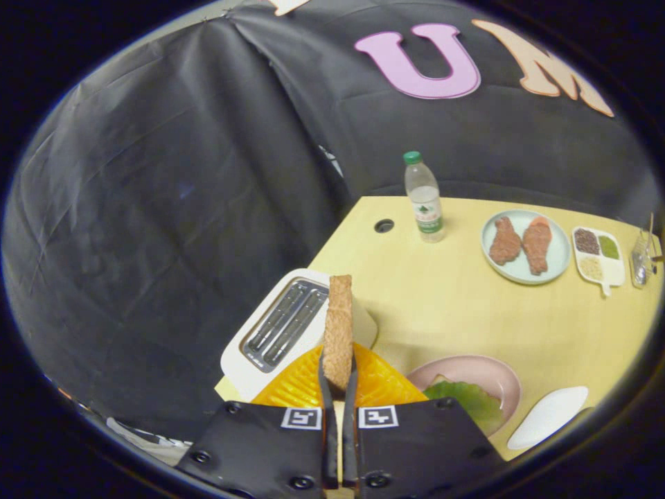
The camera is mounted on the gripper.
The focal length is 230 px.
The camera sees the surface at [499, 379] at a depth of 0.197 meters.
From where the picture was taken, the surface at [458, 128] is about 0.433 meters away.
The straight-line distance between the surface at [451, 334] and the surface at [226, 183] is 0.674 meters.
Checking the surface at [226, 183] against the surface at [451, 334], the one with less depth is the surface at [451, 334].
